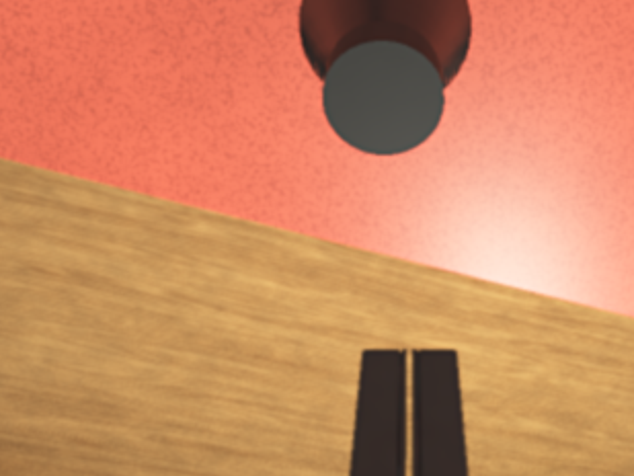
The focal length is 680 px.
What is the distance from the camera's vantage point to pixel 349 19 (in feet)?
0.586

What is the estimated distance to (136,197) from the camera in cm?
126.7

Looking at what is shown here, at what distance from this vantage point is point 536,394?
149.2cm

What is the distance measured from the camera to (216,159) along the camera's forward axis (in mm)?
362

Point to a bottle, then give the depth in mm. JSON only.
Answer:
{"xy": [386, 3], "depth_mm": 177}
